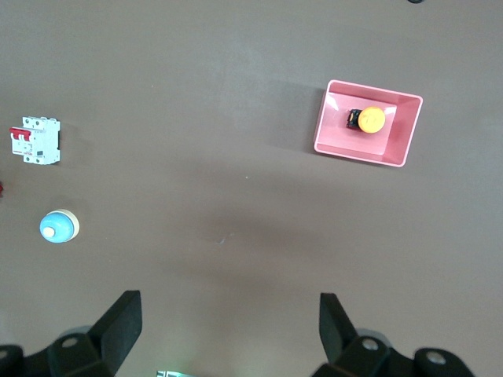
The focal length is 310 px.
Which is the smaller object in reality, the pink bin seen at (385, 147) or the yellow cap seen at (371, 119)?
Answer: the yellow cap
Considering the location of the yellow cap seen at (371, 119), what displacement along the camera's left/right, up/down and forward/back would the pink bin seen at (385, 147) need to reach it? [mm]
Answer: 58 millimetres to the left, 28 millimetres up and 86 millimetres back
